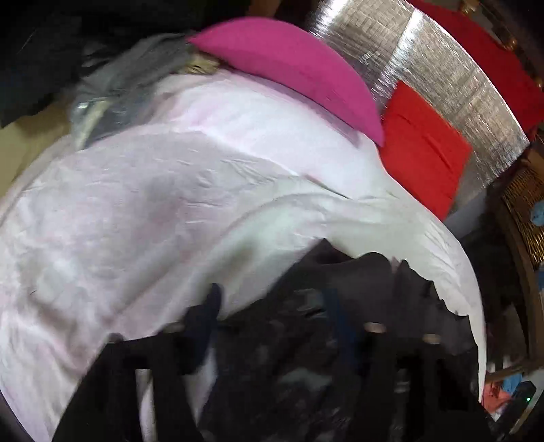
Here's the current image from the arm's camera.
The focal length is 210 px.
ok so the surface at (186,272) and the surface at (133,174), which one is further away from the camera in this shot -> the surface at (133,174)
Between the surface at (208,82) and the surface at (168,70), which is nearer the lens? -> the surface at (168,70)
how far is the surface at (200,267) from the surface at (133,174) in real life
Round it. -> 7 inches
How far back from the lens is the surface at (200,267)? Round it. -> 8 inches
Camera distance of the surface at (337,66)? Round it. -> 11 inches
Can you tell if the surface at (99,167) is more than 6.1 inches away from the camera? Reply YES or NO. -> YES
